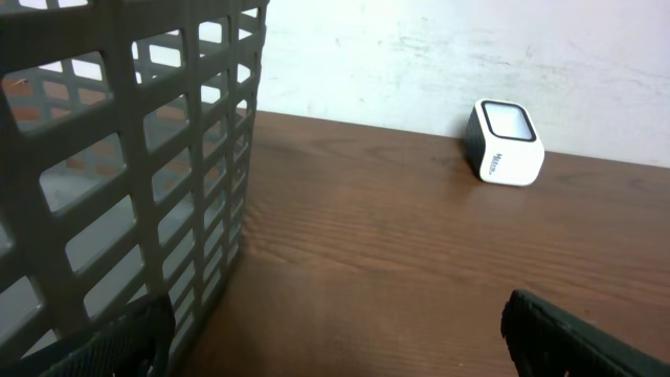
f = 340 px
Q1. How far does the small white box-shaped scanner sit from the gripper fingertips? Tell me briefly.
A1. Close to 449 millimeters.

